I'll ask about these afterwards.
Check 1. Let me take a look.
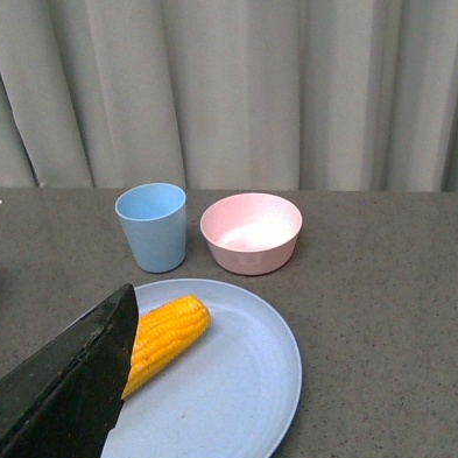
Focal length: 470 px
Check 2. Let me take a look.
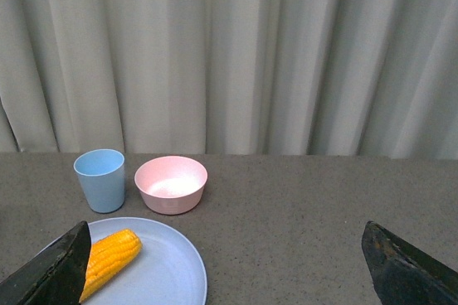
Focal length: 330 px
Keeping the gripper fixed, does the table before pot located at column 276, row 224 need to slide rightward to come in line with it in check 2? no
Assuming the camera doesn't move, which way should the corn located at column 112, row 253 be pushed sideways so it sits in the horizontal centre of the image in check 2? right
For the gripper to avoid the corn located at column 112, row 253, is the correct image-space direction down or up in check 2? up
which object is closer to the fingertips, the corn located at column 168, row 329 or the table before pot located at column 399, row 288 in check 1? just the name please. the corn
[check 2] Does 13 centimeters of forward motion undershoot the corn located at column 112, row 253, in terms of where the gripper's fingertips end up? yes
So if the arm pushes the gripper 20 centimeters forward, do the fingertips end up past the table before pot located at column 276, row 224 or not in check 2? no
